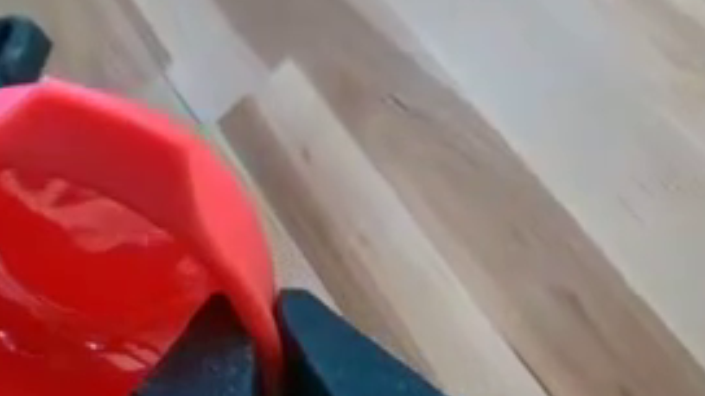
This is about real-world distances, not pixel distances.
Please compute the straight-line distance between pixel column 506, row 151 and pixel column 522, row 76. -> about 2.9 centimetres
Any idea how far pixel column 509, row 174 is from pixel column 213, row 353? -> about 24.7 centimetres
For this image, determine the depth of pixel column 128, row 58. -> about 39.5 centimetres
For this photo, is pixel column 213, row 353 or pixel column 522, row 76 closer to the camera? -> pixel column 213, row 353
